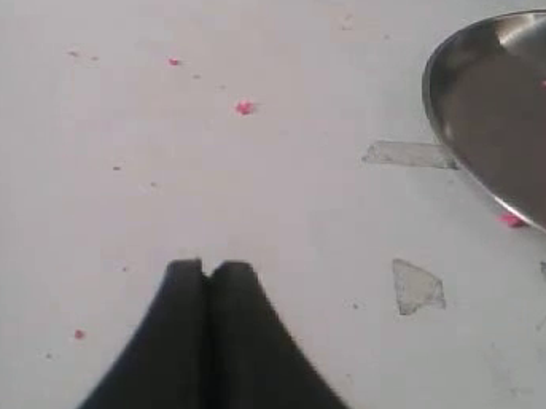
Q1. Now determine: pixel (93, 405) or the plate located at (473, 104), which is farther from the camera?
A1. The plate located at (473, 104)

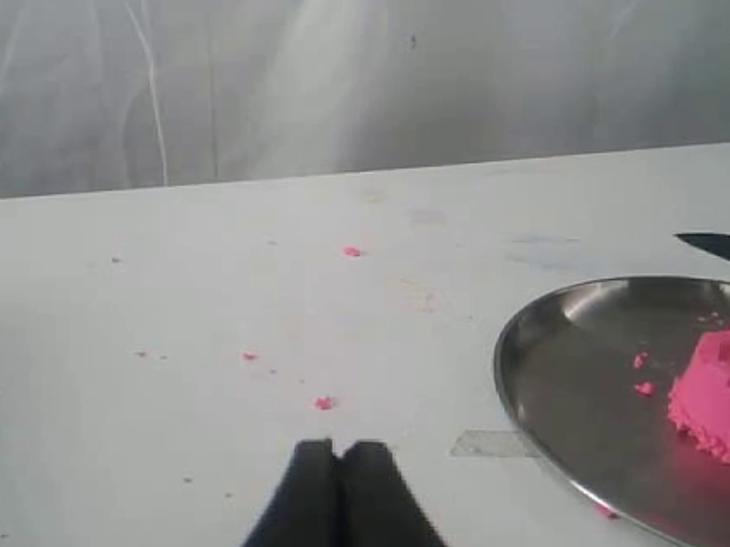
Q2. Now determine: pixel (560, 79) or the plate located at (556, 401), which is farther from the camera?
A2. Pixel (560, 79)

